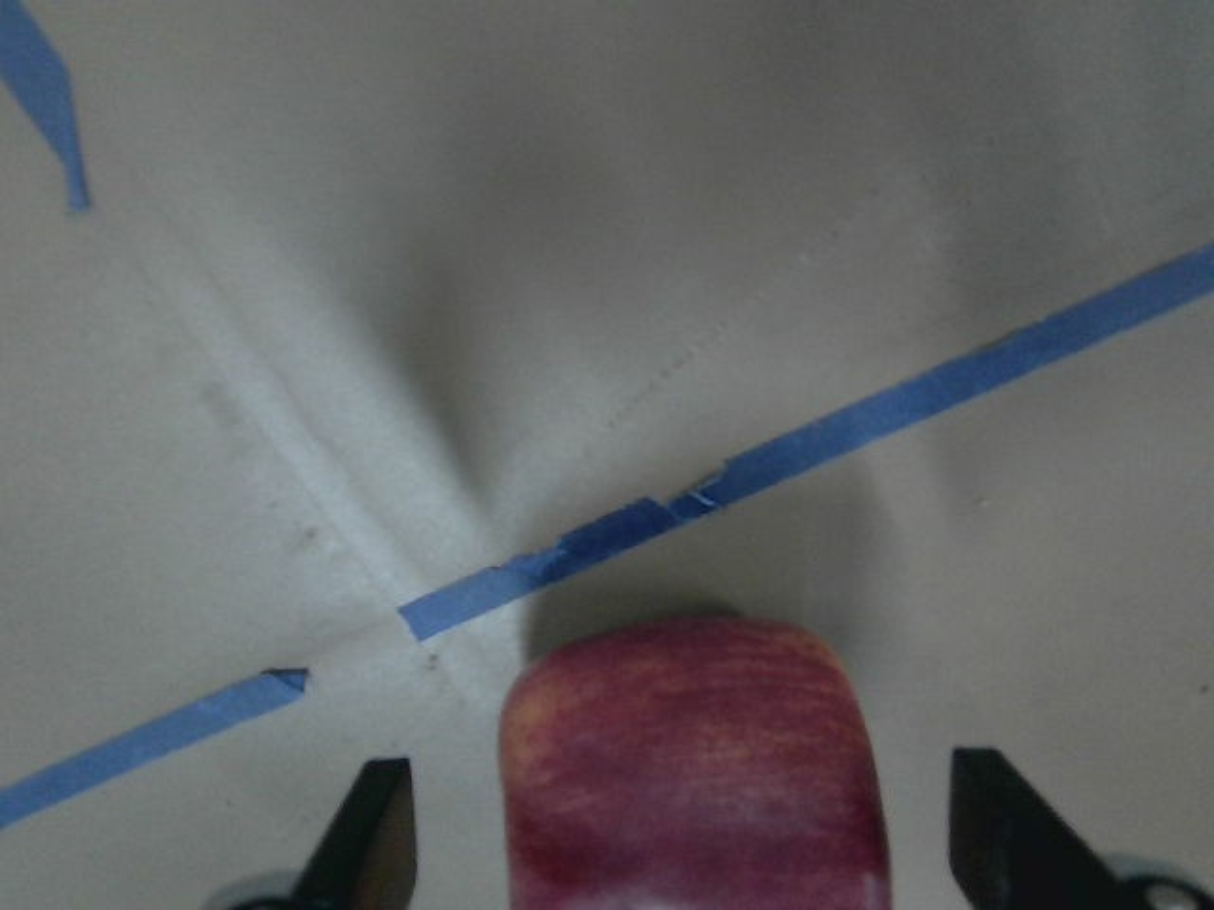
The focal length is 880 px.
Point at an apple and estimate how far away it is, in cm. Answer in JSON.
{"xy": [689, 768], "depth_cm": 14.8}
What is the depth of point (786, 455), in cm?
17.4
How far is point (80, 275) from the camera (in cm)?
14.9
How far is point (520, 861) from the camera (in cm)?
15.3
